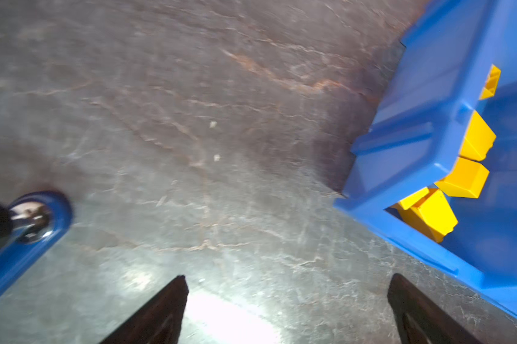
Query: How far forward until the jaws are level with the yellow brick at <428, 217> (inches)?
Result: Roughly 3.6in.
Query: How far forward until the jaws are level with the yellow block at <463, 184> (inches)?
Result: Roughly 4.6in.
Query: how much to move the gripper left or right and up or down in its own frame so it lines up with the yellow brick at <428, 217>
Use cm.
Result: The gripper should go 13.5cm right and 3.7cm down.
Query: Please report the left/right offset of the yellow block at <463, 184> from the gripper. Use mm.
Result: Close to 182mm right.
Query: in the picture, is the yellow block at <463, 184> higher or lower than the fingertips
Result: The yellow block at <463, 184> is higher in the picture.
